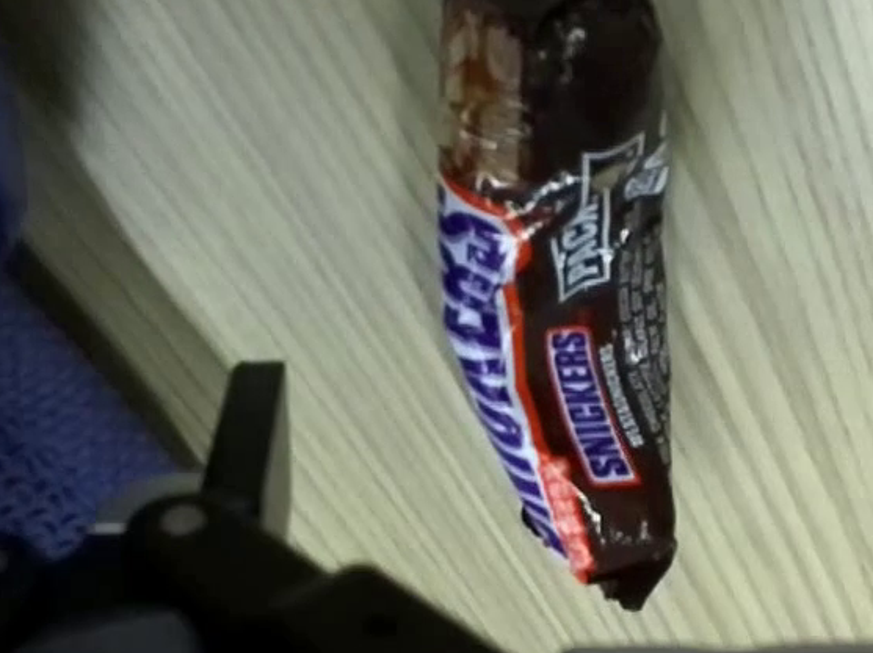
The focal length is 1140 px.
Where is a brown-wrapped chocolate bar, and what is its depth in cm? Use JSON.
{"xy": [549, 16], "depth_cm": 15.6}
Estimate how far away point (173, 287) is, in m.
0.212
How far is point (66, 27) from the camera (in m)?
0.185
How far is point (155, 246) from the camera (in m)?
0.207
